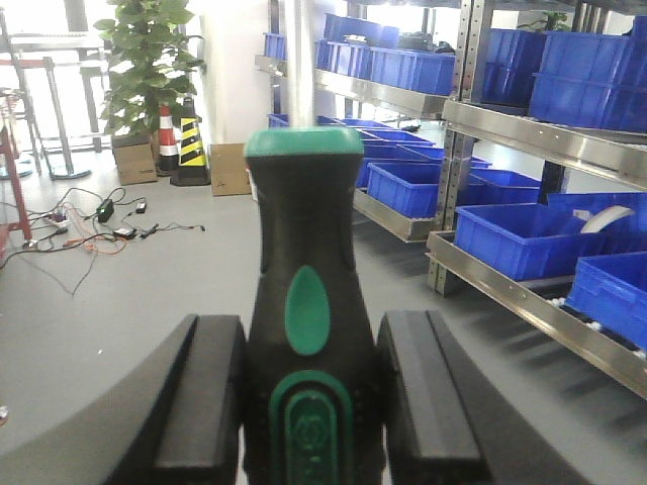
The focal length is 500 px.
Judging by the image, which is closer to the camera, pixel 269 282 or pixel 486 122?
pixel 269 282

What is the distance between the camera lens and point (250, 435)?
0.321ft

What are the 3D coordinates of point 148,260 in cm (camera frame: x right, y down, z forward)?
(-83.8, 19.7, 254.6)

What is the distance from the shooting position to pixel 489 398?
0.269ft

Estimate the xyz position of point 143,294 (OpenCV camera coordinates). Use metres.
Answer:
(-0.762, 0.328, 2.247)

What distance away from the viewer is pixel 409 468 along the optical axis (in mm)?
72

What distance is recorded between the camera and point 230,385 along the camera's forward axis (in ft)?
0.289

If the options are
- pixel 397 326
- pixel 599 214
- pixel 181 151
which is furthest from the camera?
pixel 181 151

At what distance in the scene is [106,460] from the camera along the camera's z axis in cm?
6.4

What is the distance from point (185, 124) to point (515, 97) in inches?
87.13

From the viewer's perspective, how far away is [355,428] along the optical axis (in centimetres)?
9.5

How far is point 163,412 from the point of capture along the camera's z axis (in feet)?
0.258

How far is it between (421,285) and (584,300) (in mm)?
877

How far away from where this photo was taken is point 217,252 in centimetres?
264.0

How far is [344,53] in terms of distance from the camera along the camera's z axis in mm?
2386

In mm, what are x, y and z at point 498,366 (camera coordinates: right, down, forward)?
(677, 527, 1830)

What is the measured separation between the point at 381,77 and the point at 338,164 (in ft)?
7.136

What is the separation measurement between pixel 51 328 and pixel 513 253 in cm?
178.1

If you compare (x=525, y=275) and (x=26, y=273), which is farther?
(x=26, y=273)

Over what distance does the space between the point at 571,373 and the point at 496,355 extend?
0.254 metres

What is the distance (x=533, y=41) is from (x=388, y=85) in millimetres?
617

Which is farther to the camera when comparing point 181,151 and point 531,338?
point 181,151

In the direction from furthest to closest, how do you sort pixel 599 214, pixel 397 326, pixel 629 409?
pixel 599 214, pixel 629 409, pixel 397 326
